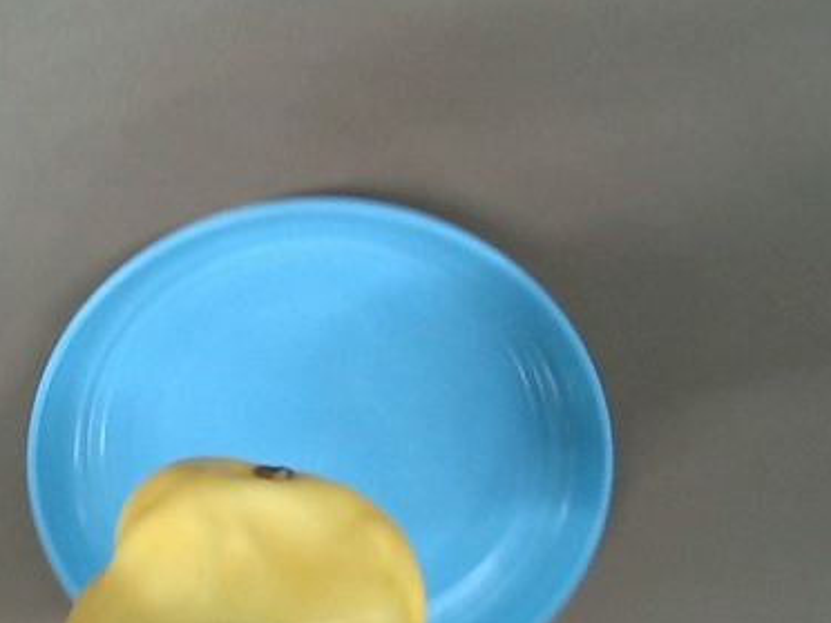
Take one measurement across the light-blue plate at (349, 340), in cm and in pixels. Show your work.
Real size ~ 19.4 cm
Edge pixels: (52, 358), (612, 488)
Size in pixels = sqrt((612 - 52)**2 + (488 - 358)**2) = 575 px
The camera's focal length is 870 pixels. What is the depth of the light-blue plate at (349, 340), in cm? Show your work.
Depth = focal length * real size / size in pixels = 870 * 19.4 / 575 = 29.4 cm
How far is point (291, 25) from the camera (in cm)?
26.4
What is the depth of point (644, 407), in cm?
30.8
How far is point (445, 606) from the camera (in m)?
0.331
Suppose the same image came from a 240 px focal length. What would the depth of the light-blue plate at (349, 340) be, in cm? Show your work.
Depth = focal length * real size / size in pixels = 240 * 19.4 / 575 = 8.1 cm
